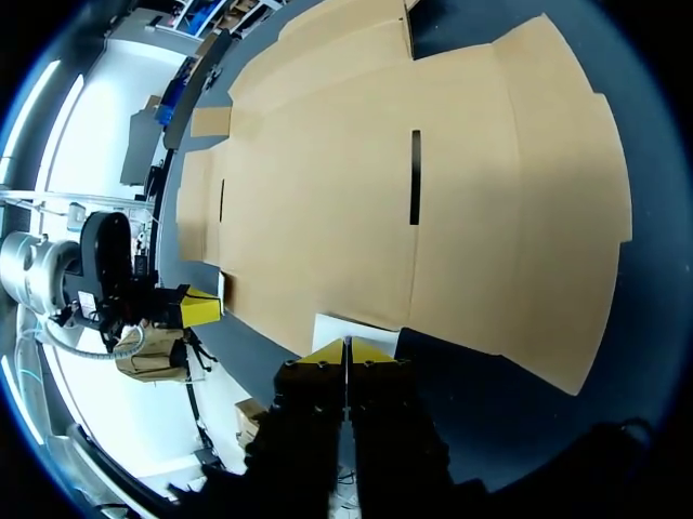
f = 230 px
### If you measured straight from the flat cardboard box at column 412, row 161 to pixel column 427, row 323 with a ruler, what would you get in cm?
7.4

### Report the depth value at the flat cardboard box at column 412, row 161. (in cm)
9.7

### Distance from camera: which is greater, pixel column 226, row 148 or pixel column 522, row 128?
pixel column 226, row 148

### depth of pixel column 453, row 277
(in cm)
8.4

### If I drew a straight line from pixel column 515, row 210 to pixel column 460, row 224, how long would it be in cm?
2.5

